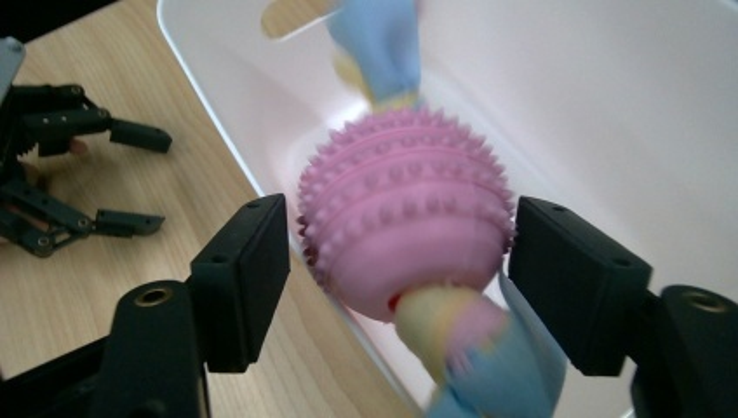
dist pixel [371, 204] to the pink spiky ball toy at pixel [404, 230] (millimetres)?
around 9 mm
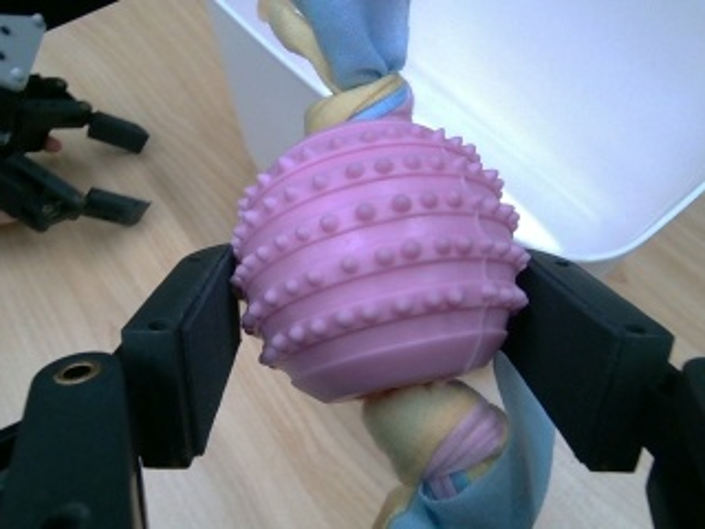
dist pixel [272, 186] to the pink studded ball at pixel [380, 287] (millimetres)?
around 29 mm
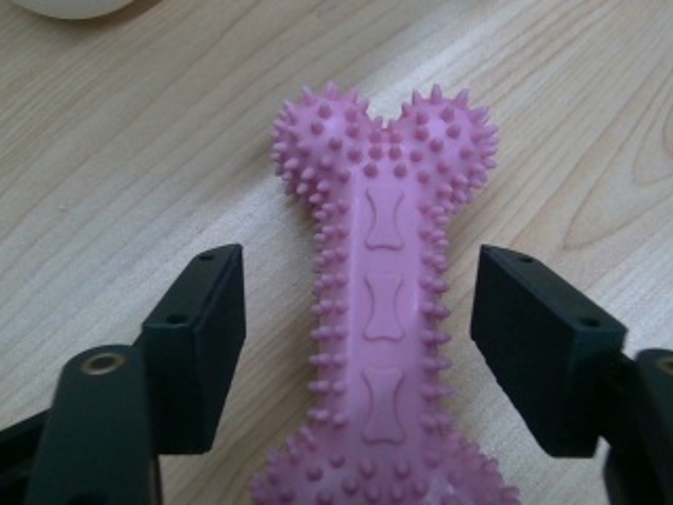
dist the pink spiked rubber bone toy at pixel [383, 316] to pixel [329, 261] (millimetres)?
around 16 mm
